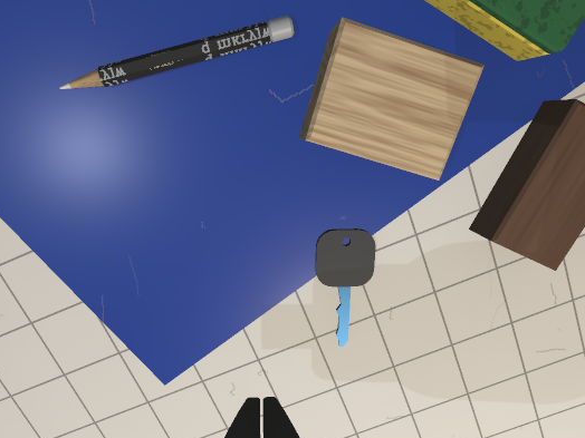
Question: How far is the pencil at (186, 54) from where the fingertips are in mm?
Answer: about 138 millimetres

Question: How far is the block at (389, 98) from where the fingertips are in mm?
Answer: about 119 millimetres

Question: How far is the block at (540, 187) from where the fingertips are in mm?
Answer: about 139 millimetres

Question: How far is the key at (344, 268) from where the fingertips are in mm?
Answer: about 81 millimetres

